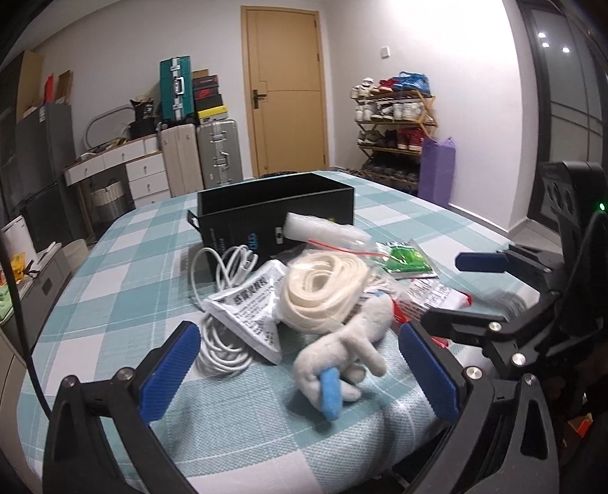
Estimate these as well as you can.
Q: Compute the depth of the spot at (x=291, y=160) in camera coordinates. (Unit: inches) Round it. Say it as you would aloud.
A: one hundred one inches
Q: Compute the depth of the spot at (x=141, y=271) in camera coordinates. (Unit: inches) Round it. Say it as you would aloud.
A: ten inches
Q: Compute the depth of the spot at (x=282, y=190) in camera coordinates. (Unit: inches) Round it. Say it as you would aloud.
A: fourteen inches
Q: Compute the depth of the spot at (x=183, y=81) in camera coordinates. (Unit: inches) Round it. Say it as you would aloud.
A: fifty-five inches
Q: Compute the depth of the spot at (x=117, y=305) in camera coordinates. (Unit: inches) Round it. Say it as you would aloud.
A: eight inches
Q: Compute the depth of the spot at (x=189, y=432) in camera coordinates. (Unit: inches) Round it. Say it as you would aloud.
A: four inches
